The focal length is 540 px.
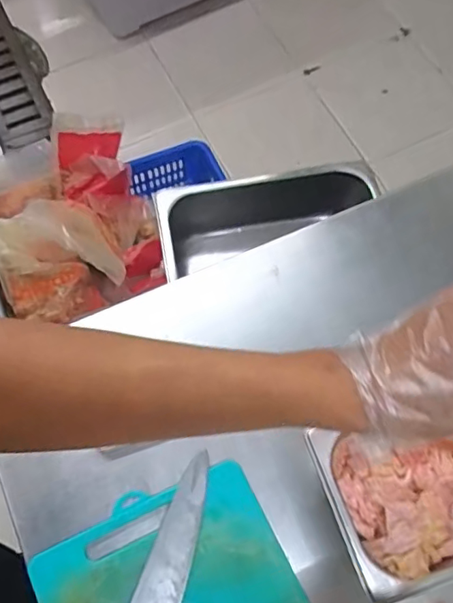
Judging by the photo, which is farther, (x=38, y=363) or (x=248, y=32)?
(x=248, y=32)

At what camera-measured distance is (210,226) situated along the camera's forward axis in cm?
87.0

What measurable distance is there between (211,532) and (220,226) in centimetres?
48.4

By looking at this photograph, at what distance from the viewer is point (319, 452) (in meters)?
0.518

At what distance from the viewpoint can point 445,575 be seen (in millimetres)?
475

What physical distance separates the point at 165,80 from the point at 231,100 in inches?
9.49

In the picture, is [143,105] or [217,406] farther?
[143,105]

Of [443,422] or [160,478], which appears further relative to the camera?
[160,478]

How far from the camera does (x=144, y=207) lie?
111.6 centimetres

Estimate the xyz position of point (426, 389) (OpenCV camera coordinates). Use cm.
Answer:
(10.4, 4.7, 29.4)

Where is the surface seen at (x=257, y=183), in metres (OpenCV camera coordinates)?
(0.044, -0.174, 0.828)

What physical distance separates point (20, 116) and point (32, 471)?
60.43 inches

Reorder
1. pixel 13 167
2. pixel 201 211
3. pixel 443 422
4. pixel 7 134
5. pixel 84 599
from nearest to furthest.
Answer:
1. pixel 443 422
2. pixel 84 599
3. pixel 201 211
4. pixel 13 167
5. pixel 7 134

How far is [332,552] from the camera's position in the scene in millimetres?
568

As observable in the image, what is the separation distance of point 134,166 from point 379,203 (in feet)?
2.350

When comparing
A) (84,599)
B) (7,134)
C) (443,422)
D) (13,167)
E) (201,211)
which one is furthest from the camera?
(7,134)

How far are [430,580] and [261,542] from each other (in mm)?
161

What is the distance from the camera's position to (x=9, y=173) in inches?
40.64

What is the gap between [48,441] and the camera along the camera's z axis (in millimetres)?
323

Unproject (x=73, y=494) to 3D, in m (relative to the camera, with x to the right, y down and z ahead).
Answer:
(-0.170, 0.215, 0.580)

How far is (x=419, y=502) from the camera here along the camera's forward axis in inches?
19.92

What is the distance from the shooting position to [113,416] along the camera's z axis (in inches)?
12.33

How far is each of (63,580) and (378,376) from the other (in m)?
0.417
